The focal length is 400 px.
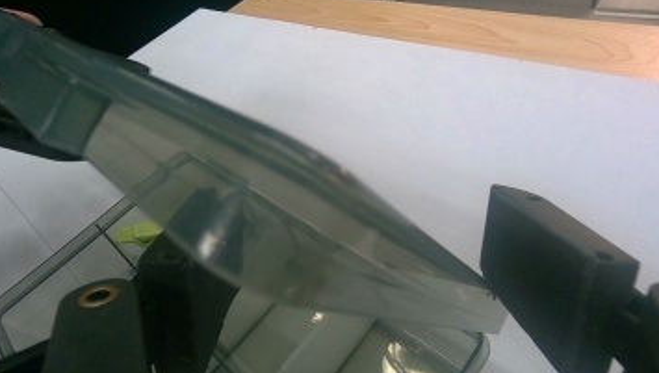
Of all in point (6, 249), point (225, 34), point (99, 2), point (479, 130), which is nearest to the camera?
point (479, 130)

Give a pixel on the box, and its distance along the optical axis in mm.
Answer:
(479, 344), 170 mm

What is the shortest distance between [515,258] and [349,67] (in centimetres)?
28.2

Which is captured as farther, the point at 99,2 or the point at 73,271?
the point at 99,2

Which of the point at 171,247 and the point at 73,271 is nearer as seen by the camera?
the point at 171,247

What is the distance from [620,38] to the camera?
0.313 m

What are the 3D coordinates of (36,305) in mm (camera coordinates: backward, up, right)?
(-205, -62, -153)

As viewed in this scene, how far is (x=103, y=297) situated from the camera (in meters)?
0.063

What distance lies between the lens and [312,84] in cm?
33.5

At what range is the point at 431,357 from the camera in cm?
17.1

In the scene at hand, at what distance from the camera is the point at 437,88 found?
0.293 meters

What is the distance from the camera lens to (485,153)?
0.242 meters

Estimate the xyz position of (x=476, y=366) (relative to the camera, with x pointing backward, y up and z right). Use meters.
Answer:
(-0.165, -0.074, 0.060)

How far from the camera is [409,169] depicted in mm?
247

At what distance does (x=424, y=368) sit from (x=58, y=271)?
19.2 cm

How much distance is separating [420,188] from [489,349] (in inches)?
3.80

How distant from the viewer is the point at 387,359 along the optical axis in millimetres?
174

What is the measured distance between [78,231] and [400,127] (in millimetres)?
236
